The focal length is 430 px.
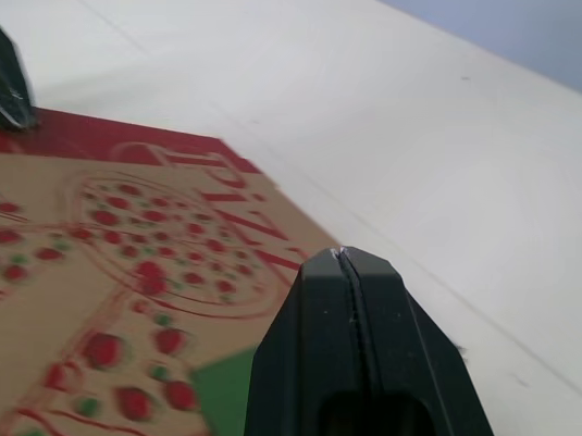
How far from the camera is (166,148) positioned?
255 mm

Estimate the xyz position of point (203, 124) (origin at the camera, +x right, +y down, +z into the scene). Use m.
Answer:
(-0.083, -0.090, 0.412)

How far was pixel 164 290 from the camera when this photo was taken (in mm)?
152

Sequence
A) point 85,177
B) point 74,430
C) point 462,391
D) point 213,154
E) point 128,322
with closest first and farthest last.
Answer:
point 462,391, point 74,430, point 128,322, point 85,177, point 213,154

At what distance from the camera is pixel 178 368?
0.411ft

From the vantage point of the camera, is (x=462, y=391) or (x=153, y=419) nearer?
(x=462, y=391)

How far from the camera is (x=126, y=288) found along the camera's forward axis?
144 mm

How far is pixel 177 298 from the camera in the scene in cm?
15.1

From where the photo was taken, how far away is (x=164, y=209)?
0.651 feet

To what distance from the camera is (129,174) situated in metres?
0.21

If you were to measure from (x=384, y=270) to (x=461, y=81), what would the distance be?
1.747 ft

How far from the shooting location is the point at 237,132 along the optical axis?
1.344 ft

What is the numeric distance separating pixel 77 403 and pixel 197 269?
7.4 cm

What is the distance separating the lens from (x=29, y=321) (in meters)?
0.12

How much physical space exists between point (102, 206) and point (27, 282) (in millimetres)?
55

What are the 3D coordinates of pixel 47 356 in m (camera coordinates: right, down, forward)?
(-0.062, 0.035, 0.110)

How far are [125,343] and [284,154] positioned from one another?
0.29m

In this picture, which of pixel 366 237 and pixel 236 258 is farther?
pixel 366 237

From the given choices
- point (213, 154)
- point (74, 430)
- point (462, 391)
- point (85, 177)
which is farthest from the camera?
point (213, 154)

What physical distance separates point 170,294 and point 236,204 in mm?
91

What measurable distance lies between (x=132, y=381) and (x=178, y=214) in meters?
0.10

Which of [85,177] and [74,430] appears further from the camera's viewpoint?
[85,177]

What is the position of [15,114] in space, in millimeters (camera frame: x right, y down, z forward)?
(-112, -42, 177)
